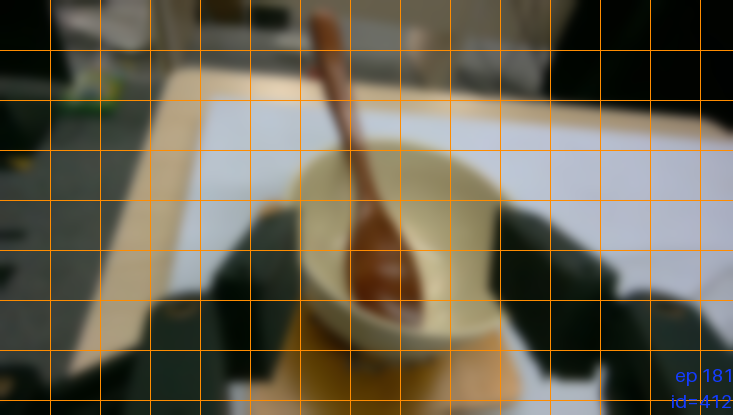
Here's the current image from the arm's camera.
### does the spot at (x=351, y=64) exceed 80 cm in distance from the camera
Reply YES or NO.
YES

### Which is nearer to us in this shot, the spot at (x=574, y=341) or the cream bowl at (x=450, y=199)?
the spot at (x=574, y=341)

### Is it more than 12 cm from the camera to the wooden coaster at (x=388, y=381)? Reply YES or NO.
YES

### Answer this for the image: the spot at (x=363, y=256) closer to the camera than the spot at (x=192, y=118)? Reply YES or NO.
YES

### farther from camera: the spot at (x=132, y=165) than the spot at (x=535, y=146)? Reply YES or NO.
YES

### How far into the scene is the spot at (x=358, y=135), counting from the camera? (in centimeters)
20.5 cm

